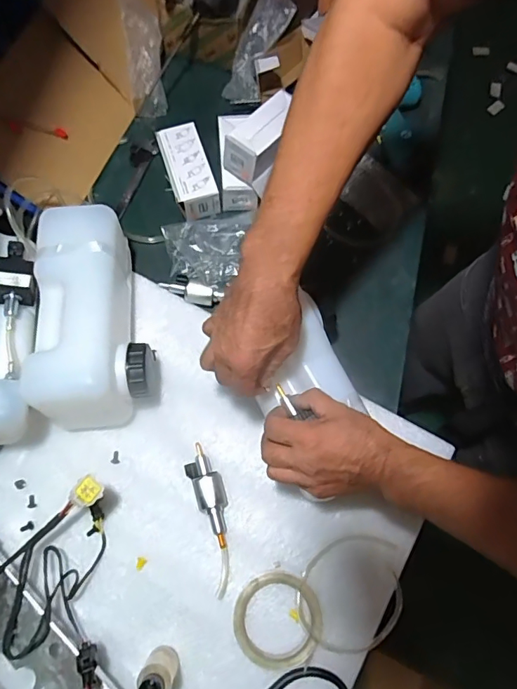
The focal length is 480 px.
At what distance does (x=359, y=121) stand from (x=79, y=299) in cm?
36.0

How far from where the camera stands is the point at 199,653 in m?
0.546

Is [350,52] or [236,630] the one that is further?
[236,630]

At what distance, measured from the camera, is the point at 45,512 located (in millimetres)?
585

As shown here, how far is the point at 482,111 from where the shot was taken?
68.50 inches

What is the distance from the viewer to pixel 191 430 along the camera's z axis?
0.623 meters

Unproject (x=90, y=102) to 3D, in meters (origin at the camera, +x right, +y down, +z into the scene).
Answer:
(-0.254, -0.368, 0.723)

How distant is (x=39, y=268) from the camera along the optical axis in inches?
21.69

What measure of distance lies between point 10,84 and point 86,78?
0.119m

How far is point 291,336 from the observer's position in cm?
45.7

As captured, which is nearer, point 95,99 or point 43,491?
point 43,491

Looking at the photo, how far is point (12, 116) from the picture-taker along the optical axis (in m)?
0.646

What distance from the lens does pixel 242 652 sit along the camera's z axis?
54.7 centimetres

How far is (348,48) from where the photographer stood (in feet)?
1.101

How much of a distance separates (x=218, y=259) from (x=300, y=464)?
13.28 inches

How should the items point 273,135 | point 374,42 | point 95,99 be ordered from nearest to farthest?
point 374,42, point 273,135, point 95,99

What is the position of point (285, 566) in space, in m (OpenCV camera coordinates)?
(0.033, 0.269, 0.577)

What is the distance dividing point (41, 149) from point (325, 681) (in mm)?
777

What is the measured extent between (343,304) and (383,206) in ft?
0.553

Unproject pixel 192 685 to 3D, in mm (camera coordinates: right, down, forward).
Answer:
(-75, 384, 535)

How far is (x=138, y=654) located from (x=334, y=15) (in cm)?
65.2

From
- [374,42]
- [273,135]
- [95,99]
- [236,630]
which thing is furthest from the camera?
[95,99]
